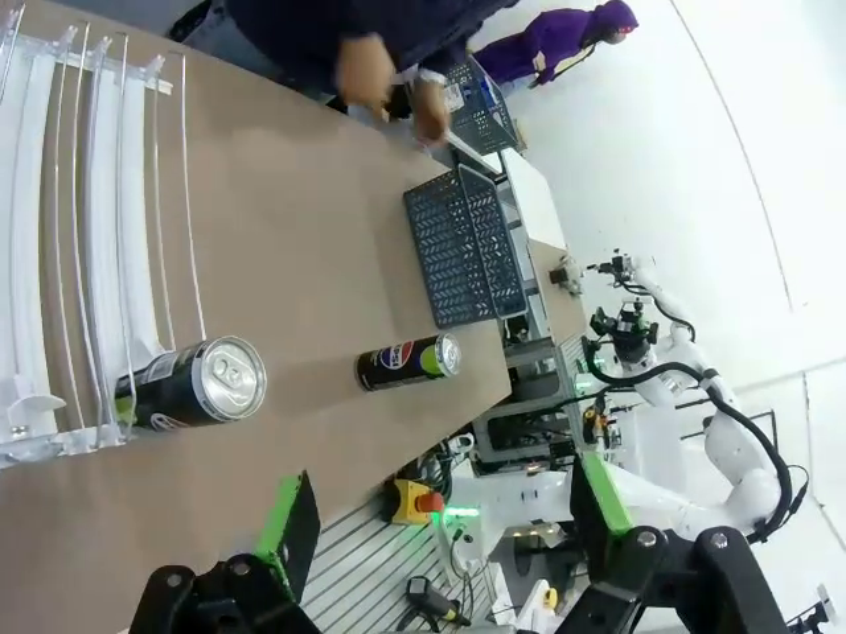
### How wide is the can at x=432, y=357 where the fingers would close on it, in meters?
0.053

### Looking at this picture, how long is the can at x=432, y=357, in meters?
0.146

